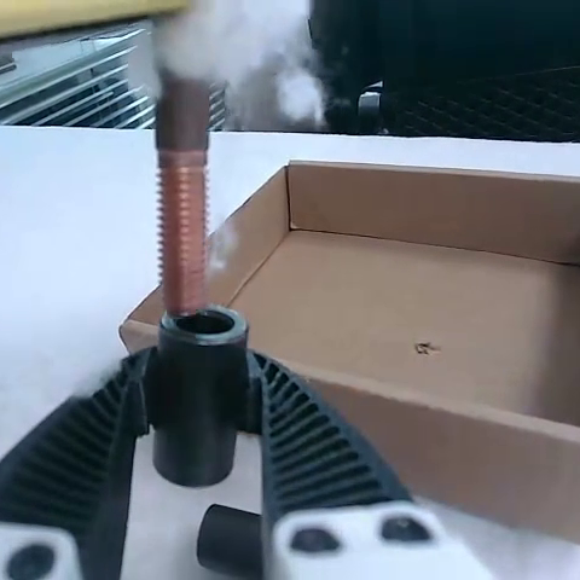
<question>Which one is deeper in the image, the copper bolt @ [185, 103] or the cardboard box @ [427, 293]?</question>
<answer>The cardboard box is further away.</answer>
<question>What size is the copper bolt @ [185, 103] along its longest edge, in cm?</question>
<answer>Somewhere around 4 centimetres.</answer>
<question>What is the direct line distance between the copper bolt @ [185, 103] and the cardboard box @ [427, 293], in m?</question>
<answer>Around 0.19 metres, point to point.</answer>
